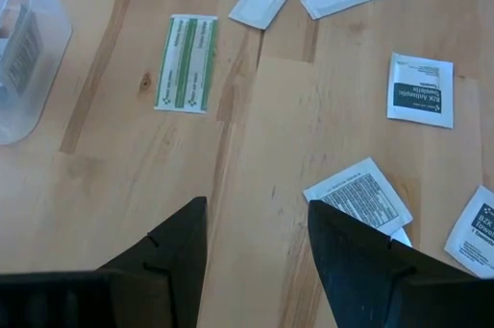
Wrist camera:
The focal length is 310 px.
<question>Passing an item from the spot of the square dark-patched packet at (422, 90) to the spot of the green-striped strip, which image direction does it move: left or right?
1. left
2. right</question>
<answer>1</answer>
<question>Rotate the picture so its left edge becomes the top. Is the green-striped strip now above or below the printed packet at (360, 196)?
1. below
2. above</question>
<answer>2</answer>
